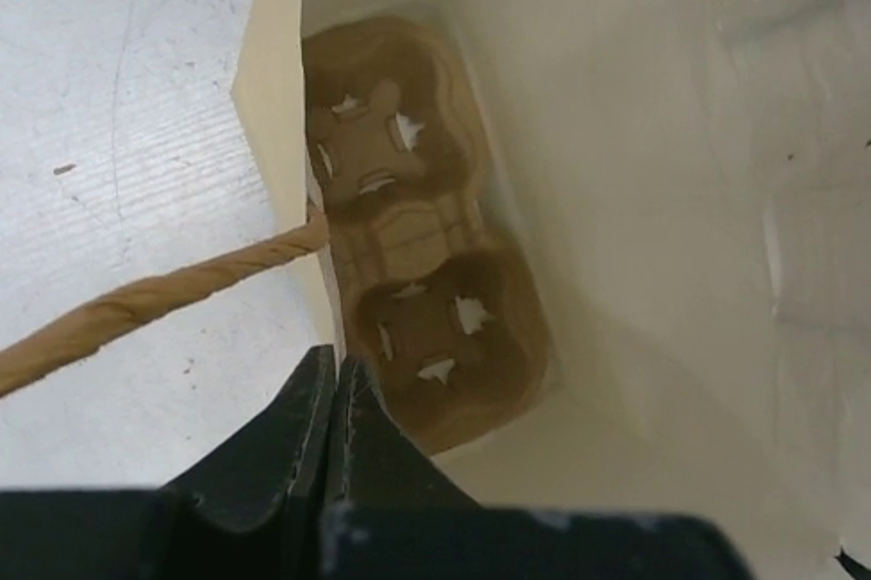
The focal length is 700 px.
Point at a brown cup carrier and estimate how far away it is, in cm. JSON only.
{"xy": [436, 291], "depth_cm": 35.9}
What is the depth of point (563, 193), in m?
0.318
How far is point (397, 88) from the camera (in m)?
0.343
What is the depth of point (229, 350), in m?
0.411
